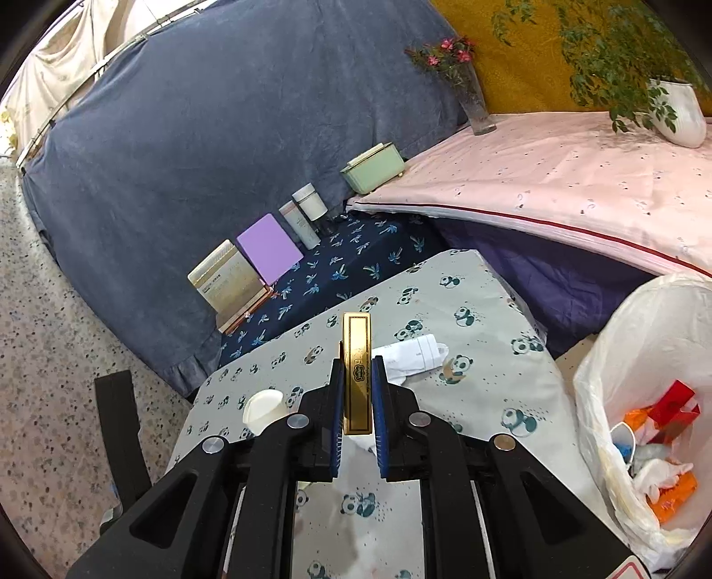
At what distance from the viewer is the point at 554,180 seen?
0.330 metres

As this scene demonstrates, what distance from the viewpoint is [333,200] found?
3.221 feet

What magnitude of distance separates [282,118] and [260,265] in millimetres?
537

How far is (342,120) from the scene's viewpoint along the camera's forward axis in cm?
84.7

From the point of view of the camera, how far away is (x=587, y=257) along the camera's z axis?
0.379 metres

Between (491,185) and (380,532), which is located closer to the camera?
(380,532)

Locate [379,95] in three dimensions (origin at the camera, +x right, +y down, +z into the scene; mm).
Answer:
(81, -767, 828)

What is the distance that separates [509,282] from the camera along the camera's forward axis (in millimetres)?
665

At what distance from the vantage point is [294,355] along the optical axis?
1.468 feet

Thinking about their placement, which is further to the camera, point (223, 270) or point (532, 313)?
point (223, 270)

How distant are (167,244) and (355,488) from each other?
37.59 inches

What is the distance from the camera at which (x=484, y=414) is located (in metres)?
0.201

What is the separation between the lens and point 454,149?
778 millimetres

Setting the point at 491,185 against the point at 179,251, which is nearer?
the point at 491,185

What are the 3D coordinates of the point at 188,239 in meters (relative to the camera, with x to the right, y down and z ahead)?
(-0.602, -0.212, 0.831)

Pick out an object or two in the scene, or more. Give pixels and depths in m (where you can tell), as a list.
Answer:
- gold-and-black cigarette box (356, 369): 0.114 m
- white trash bag (623, 338)

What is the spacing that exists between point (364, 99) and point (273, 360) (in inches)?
36.83

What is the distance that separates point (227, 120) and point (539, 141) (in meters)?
0.948
